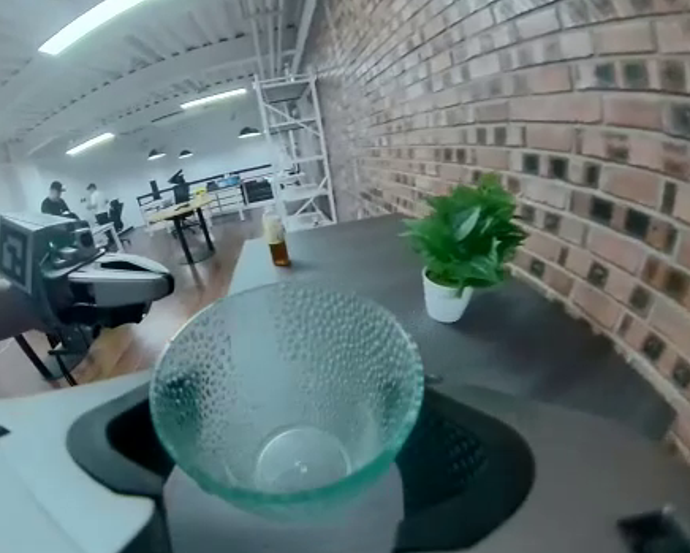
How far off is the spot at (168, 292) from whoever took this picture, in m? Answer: Roughly 0.190 m.
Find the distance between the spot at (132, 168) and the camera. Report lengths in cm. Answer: Roughly 351.8 cm.
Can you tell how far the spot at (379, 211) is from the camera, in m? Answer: Roughly 1.480 m.
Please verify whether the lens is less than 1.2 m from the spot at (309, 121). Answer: No.
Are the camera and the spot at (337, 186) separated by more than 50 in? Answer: Yes.
